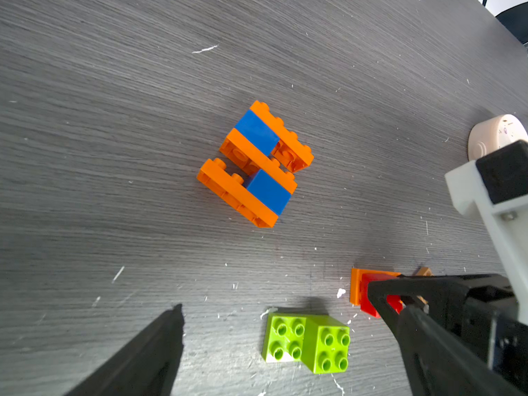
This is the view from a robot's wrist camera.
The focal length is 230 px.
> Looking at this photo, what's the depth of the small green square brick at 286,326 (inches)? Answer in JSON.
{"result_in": 7.3}
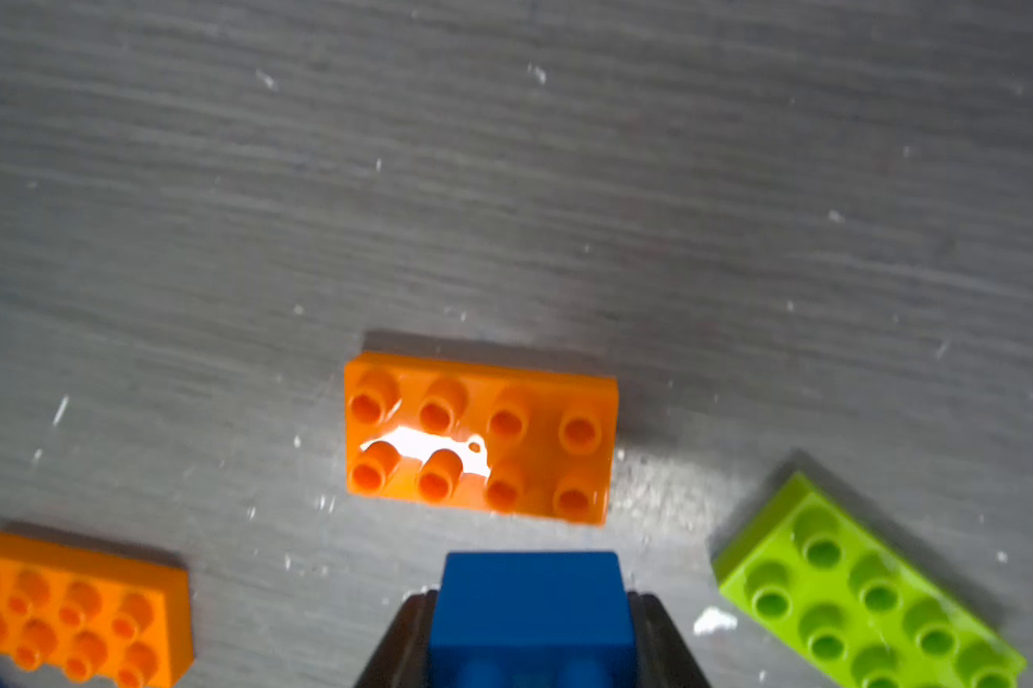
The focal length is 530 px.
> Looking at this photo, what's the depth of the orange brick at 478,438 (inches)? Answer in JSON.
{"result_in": 4.7}
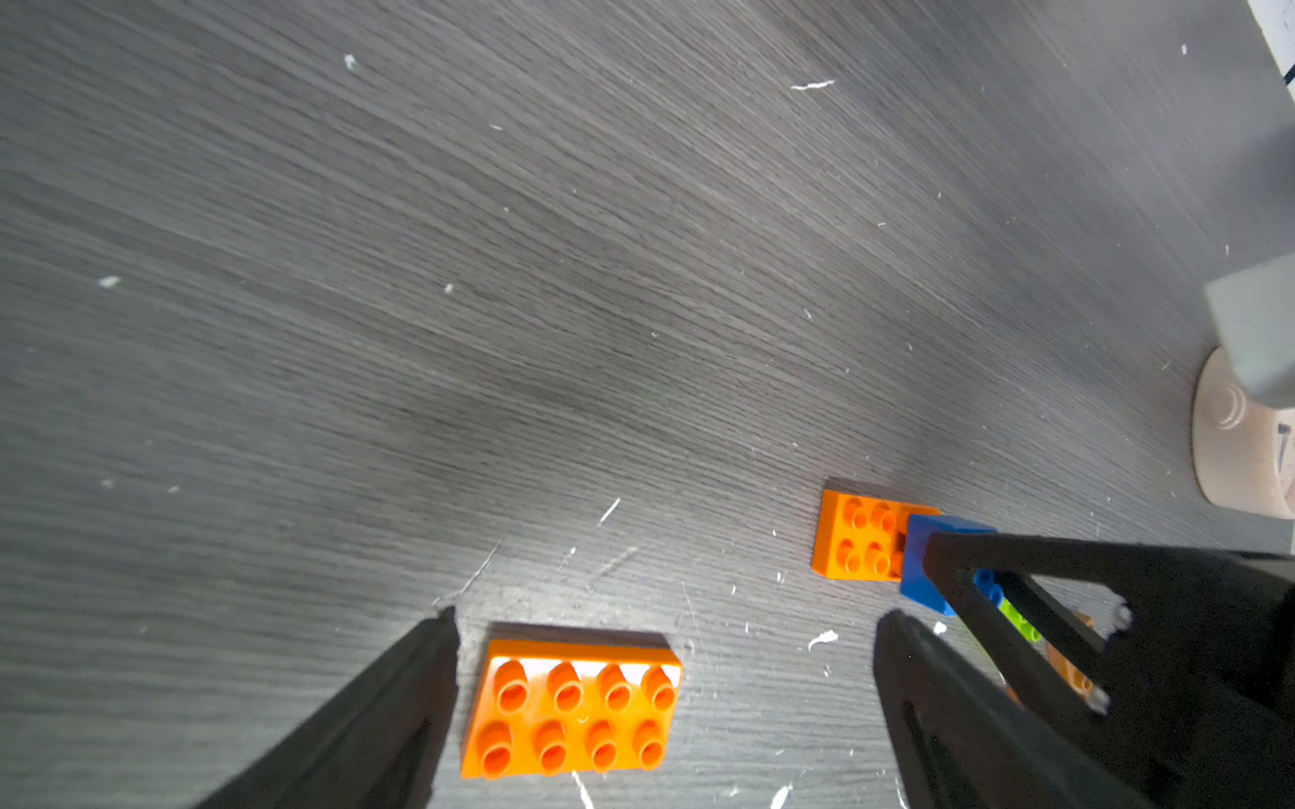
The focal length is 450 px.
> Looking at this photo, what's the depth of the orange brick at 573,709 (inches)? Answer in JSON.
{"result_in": 5.3}
